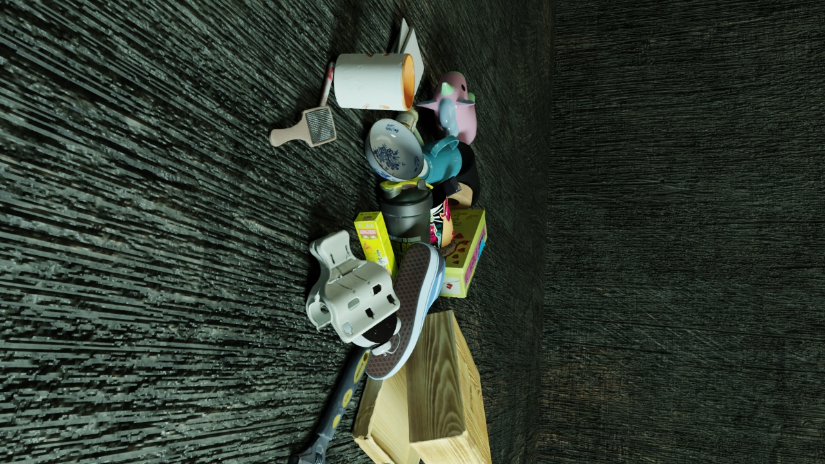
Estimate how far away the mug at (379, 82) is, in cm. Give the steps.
Edges: (333, 81), (415, 81)
Physical size across the view ≈ 12.3 cm
Size in the image = 415 - 333 = 82 px
Focal length ≈ 590 px
Depth = focal length * physical size / size in the image = 590 * 12.3 / 82 = 88.5 cm
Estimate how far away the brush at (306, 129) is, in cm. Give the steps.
Edges: (268, 139), (334, 122)
Physical size across the view ≈ 8.9 cm
Size in the image = sqrt((334 - 268)^2 + (139 - 122)^2) = 68 px
Depth = focal length * physical size / size in the image = 590 * 8.9 / 68 = 77.2 cm
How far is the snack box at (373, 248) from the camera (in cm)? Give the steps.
Edges: (370, 211), (391, 276)
Physical size across the view ≈ 11.5 cm
Size in the image = sqrt((391 - 370)^2 + (276 - 211)^2) = 68 px
Depth = focal length * physical size / size in the image = 590 * 11.5 / 68 = 99.8 cm
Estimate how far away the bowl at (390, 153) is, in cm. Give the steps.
Edges: (394, 119), (394, 181)
Physical size across the view ≈ 10.4 cm
Size in the image = 181 - 119 = 62 px
Depth = focal length * physical size / size in the image = 590 * 10.4 / 62 = 99.0 cm
